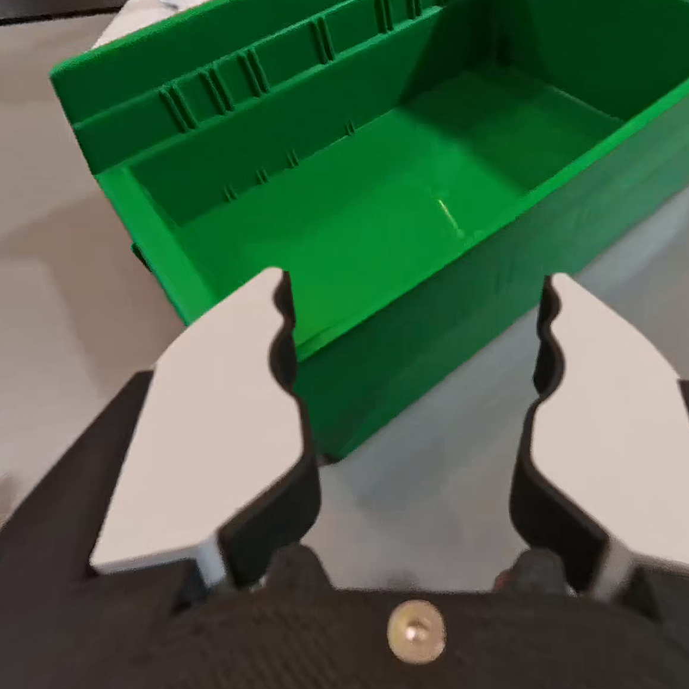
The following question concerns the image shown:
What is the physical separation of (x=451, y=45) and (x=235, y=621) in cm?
36.2

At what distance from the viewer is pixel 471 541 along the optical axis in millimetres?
185

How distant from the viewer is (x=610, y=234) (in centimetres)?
21.0

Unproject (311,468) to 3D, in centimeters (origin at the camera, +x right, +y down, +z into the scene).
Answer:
(-0.4, 1.9, 7.9)

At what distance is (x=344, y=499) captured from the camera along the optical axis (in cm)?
20.6

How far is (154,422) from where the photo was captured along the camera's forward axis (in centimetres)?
8.7

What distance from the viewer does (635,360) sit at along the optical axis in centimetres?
8.8

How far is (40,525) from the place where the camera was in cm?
7.3

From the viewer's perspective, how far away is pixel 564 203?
0.149m

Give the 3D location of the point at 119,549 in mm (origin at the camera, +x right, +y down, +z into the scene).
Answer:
(-28, 25, 69)

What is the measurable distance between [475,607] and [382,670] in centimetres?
1.1

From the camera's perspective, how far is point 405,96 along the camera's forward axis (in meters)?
0.326

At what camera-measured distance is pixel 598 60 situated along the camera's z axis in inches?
10.22

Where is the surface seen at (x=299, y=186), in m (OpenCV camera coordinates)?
(-0.026, -0.103, 0.310)
